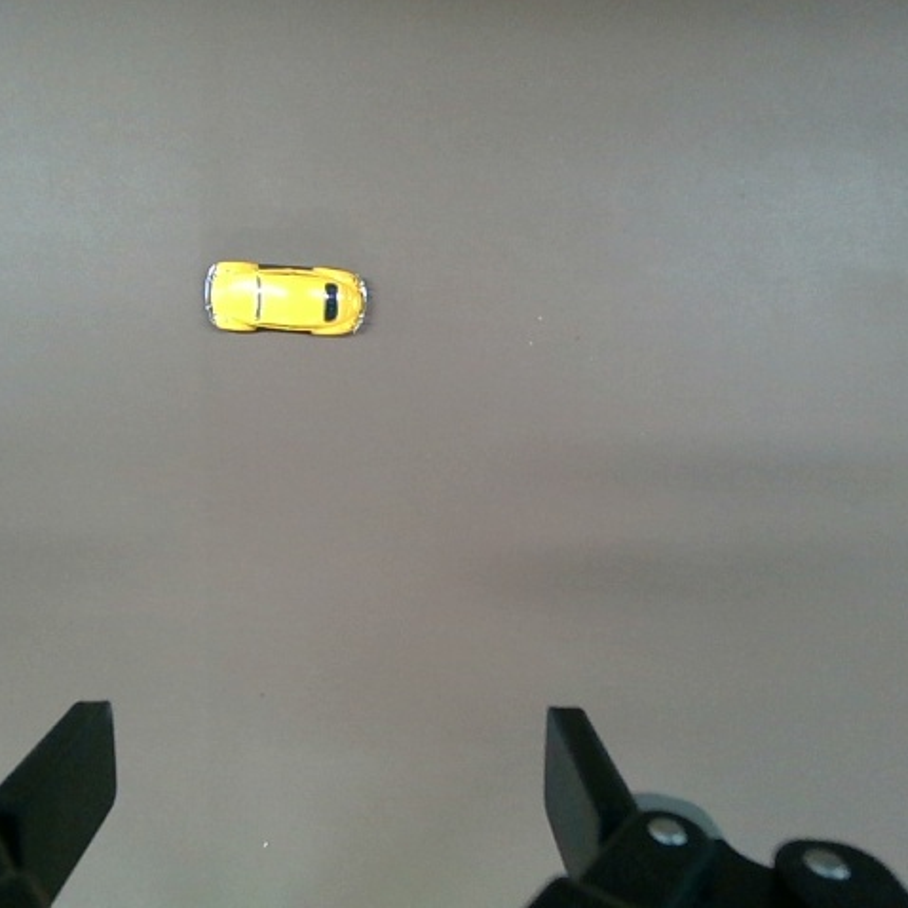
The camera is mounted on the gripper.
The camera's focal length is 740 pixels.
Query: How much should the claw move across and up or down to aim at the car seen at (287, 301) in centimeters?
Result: 5.2 cm to the left and 12.4 cm up.
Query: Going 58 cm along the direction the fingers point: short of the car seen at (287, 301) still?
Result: no
